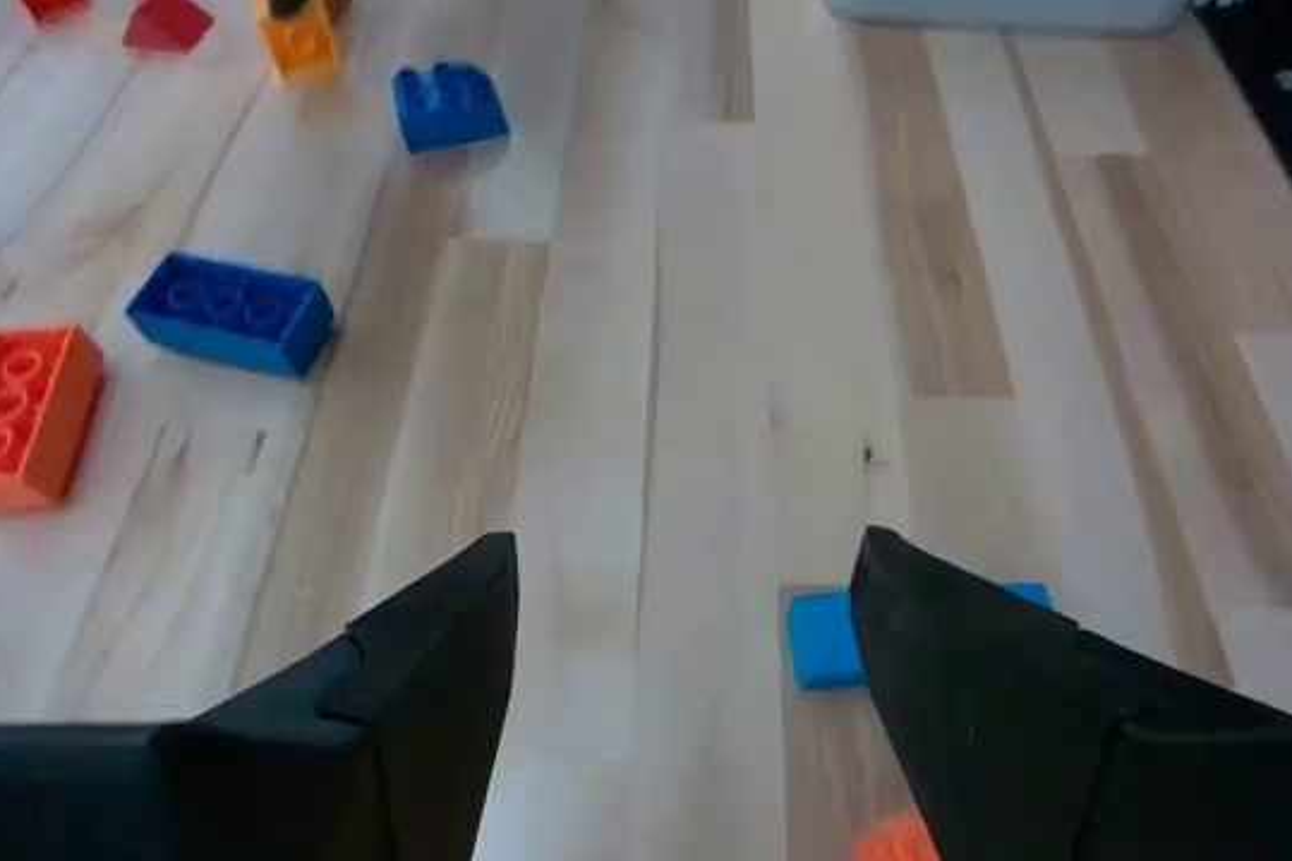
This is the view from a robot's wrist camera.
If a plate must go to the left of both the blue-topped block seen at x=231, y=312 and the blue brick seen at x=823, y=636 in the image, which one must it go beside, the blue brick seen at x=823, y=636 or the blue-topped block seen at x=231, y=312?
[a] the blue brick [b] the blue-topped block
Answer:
[b]
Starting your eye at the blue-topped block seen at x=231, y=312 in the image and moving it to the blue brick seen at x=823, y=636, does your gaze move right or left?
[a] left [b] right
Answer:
[b]
